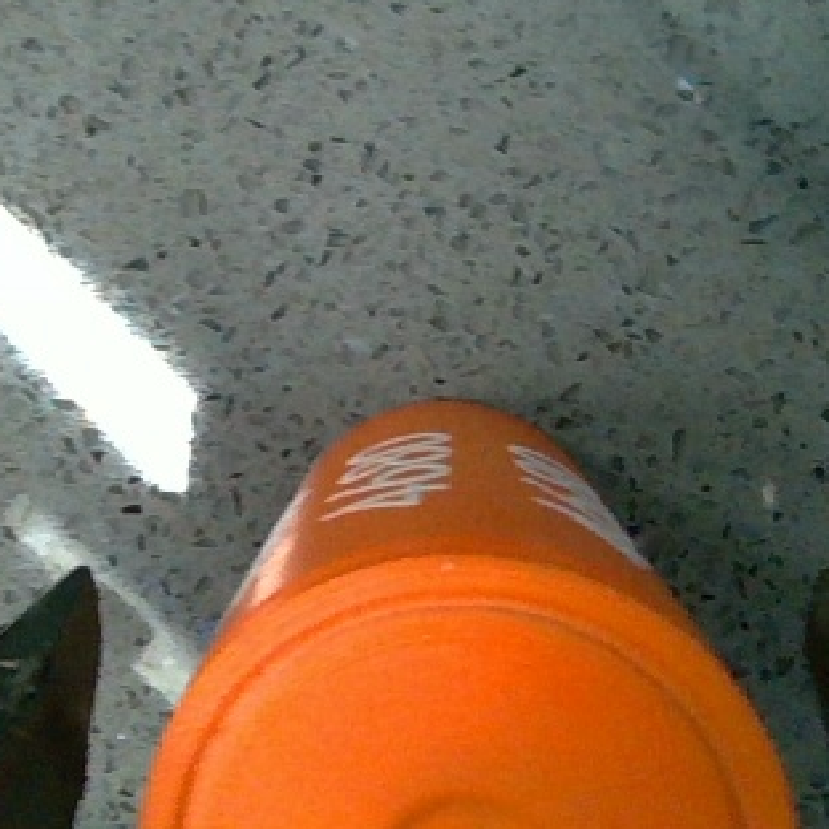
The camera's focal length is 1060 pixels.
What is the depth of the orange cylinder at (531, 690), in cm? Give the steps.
Actual size ≈ 3.7 cm
Endpoints: (187, 690), (742, 690)
Size in pixels = 742 - 187 = 555 px
Distance = focal length * actual size / size in pixels = 1060 * 3.7 / 555 = 7.1 cm
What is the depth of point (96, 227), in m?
0.148
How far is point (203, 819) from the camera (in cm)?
7.2
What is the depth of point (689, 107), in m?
0.140
